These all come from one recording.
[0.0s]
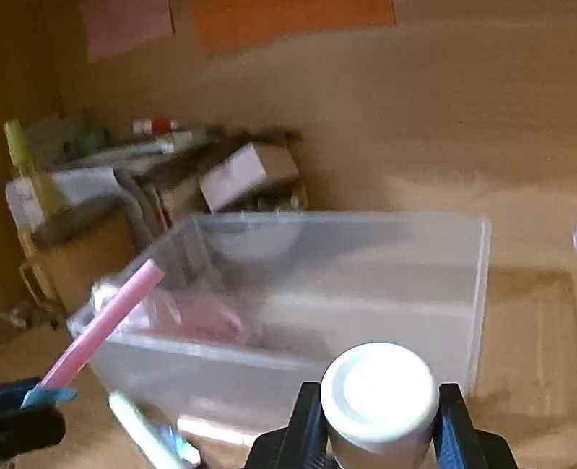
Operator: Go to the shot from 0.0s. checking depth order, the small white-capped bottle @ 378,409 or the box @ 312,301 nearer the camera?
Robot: The small white-capped bottle is in front.
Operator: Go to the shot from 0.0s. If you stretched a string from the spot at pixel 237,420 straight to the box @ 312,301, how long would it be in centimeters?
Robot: I'd say 14.0 cm.
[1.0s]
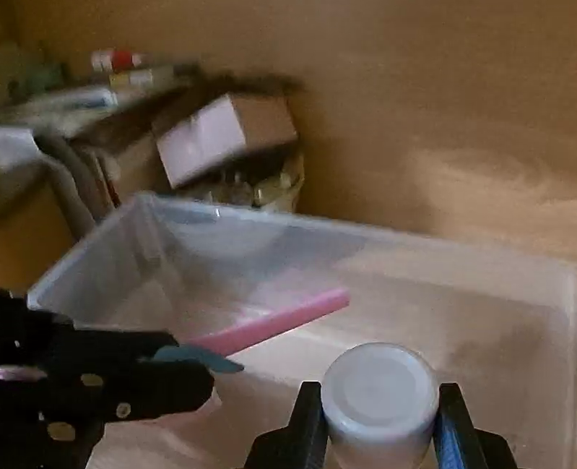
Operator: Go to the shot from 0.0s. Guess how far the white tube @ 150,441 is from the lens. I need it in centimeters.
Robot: Maybe 24.3 cm.
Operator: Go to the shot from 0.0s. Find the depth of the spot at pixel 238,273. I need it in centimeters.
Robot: It's about 41.5 cm away.
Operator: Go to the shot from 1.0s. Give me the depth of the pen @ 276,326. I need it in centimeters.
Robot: Roughly 17.4 cm.
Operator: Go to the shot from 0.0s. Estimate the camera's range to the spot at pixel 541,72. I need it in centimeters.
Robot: Looks like 31.7 cm.
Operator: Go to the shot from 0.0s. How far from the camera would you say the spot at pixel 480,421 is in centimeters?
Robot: About 22.4 cm.
